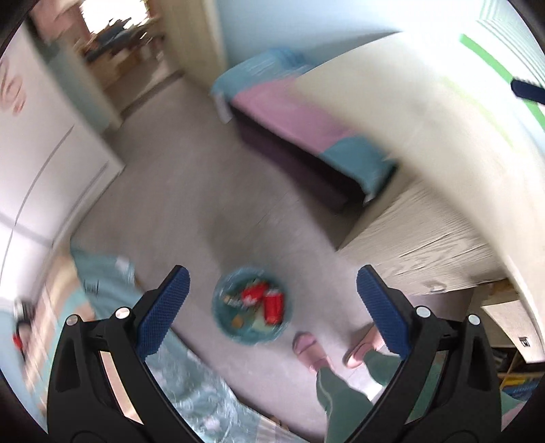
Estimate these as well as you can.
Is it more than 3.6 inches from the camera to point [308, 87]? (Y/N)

Y

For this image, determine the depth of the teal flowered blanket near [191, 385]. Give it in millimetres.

458

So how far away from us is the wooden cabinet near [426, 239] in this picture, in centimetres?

33

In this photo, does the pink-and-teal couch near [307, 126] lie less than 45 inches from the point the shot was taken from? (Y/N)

Y

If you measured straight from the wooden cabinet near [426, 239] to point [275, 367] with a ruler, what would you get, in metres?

0.74

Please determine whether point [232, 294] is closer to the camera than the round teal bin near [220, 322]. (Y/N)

N

